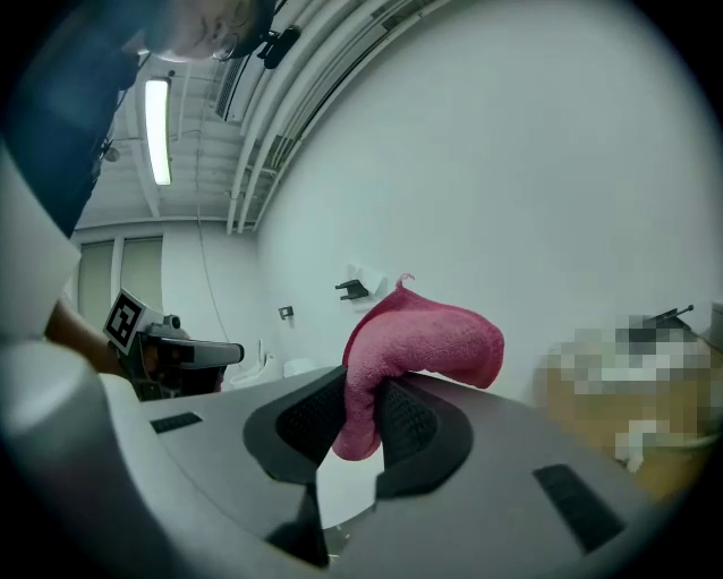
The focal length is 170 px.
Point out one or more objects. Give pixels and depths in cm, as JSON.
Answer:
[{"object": "pink cloth", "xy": [424, 340], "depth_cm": 8.7}]

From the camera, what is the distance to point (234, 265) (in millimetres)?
2295

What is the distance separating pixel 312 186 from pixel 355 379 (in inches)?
57.88

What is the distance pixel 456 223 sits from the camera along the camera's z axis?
22.04 inches

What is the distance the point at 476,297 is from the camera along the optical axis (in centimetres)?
54.1

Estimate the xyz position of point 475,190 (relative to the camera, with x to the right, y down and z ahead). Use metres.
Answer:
(0.402, -0.348, 0.489)

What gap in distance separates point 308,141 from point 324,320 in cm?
157.2

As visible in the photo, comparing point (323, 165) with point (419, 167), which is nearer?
point (419, 167)

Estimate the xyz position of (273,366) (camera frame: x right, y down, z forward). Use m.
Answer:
(-0.964, 0.849, 1.686)

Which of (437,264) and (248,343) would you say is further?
(248,343)

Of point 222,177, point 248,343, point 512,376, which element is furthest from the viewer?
point 248,343

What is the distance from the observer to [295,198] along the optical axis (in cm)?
144.2

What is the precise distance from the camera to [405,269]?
74.0 centimetres

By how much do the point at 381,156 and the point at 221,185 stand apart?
2.294 metres

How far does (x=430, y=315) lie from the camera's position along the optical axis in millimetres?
95

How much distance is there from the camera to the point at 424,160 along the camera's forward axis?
0.596 meters

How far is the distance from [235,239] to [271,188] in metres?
1.231

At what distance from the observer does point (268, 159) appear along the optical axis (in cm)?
137.5
